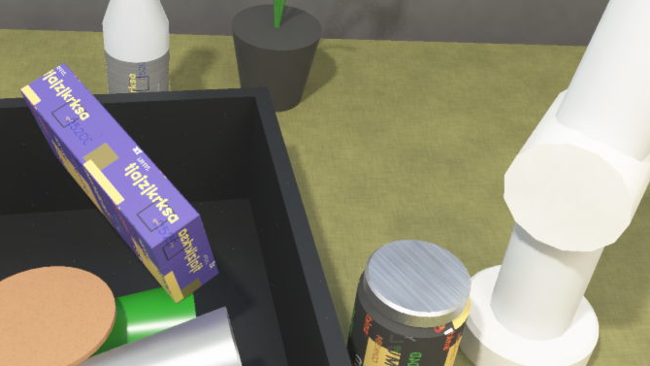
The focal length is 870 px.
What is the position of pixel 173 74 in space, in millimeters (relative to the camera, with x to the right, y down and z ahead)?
(-172, -123, 990)

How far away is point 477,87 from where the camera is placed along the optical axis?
3.379 feet

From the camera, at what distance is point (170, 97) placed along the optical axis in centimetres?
74.5

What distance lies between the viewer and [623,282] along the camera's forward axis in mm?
801

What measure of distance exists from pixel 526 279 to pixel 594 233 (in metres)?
0.083

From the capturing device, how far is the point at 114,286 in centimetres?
72.8

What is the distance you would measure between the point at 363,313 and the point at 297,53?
365 millimetres

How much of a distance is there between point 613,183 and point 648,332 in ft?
0.821

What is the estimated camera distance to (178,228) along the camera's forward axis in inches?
22.11

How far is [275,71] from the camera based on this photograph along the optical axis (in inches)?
35.71

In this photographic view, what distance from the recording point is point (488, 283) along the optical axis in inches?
28.80

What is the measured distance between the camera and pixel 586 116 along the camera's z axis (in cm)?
56.5

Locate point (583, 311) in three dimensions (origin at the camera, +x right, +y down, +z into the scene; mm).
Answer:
(210, 104, 719)

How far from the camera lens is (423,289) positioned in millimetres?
603

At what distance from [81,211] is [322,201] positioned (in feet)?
0.747

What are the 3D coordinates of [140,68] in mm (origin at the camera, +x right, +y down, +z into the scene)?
(-169, -105, 796)
